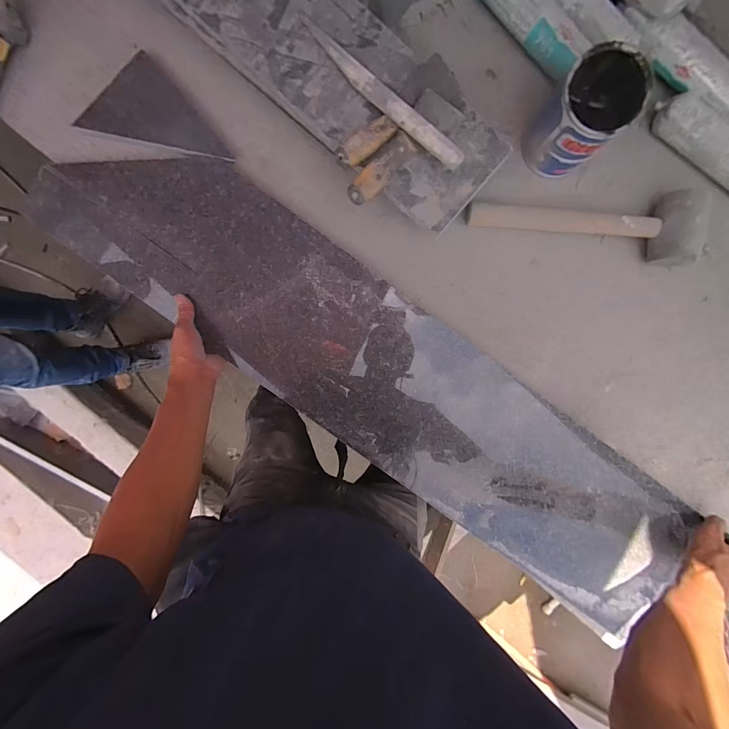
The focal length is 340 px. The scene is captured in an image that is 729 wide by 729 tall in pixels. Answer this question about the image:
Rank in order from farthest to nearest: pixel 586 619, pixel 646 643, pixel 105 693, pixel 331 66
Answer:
1. pixel 586 619
2. pixel 331 66
3. pixel 646 643
4. pixel 105 693

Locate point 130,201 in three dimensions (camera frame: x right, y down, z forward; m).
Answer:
(-0.376, -0.262, 0.540)

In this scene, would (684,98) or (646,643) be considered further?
(684,98)

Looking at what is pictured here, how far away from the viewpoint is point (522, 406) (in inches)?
21.54

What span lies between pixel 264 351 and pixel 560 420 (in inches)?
19.58

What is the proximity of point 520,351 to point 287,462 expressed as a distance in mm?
452

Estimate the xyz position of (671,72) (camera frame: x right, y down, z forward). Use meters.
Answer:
(0.430, -0.409, 0.472)

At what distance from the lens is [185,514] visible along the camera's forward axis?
0.395m

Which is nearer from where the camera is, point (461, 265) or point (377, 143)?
point (377, 143)

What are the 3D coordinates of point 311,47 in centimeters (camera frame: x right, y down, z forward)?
(-6.9, -41.5, 44.2)

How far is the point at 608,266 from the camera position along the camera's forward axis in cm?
53.5

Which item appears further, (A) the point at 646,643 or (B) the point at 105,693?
(A) the point at 646,643

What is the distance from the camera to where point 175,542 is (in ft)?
1.223

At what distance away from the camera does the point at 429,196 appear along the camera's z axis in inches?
18.06

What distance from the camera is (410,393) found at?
21.99 inches

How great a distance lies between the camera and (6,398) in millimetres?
1454

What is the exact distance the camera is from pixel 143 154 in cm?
54.6

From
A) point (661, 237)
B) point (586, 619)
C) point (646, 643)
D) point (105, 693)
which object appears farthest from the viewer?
point (586, 619)

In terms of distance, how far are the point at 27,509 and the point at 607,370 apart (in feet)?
6.562

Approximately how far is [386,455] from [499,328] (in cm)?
28.7

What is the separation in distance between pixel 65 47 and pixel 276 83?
385mm

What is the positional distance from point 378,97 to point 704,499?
82.6cm

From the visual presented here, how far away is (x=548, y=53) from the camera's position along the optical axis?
1.562 ft
